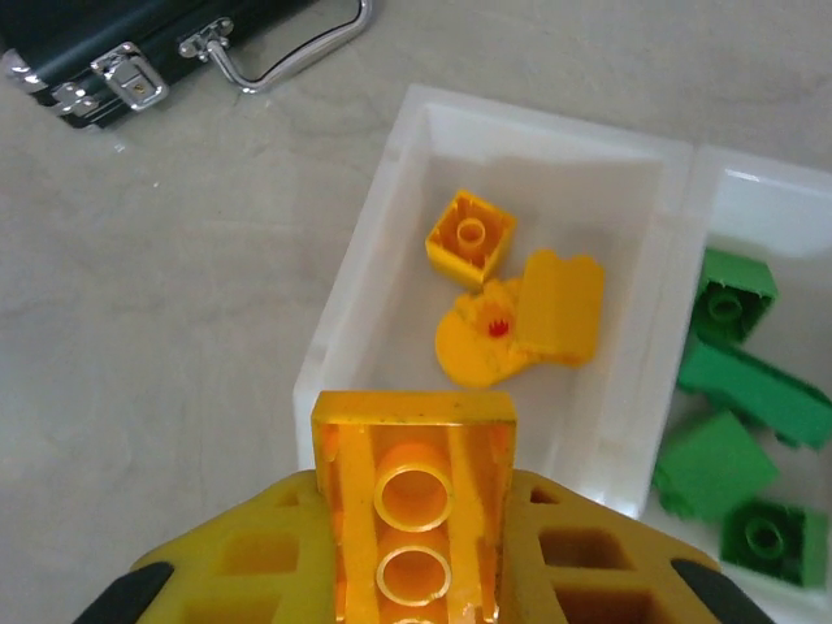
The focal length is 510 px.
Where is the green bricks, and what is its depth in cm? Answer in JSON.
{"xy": [728, 416], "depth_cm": 21.6}
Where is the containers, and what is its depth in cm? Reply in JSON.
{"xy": [352, 293], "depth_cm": 20.4}
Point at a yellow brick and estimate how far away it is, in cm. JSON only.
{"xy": [414, 469], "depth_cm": 7.6}
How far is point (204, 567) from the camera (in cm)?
6.1
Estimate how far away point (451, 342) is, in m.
0.239
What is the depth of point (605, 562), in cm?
6.4
